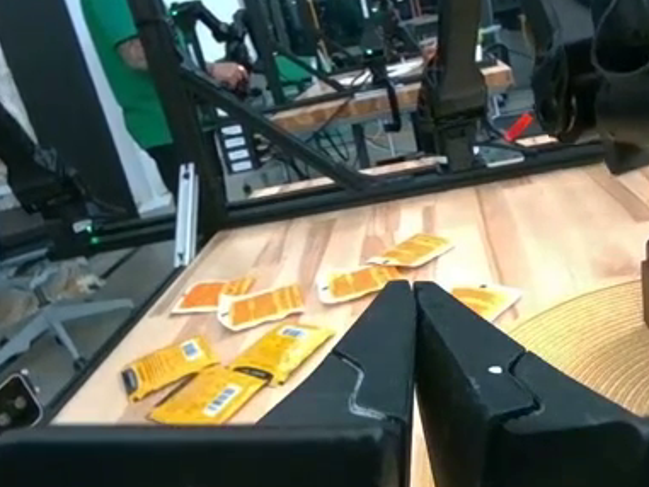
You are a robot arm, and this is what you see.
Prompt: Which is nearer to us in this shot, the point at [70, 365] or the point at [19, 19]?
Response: the point at [70, 365]

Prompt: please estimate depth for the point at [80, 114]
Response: 344.2 centimeters

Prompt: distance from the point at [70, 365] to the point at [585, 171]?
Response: 234.0 centimeters

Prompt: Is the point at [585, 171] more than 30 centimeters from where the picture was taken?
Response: yes

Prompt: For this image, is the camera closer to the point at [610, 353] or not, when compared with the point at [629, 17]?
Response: no

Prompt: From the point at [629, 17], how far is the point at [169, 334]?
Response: 46.7 centimeters

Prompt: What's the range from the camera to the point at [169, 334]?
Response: 55.4 centimeters

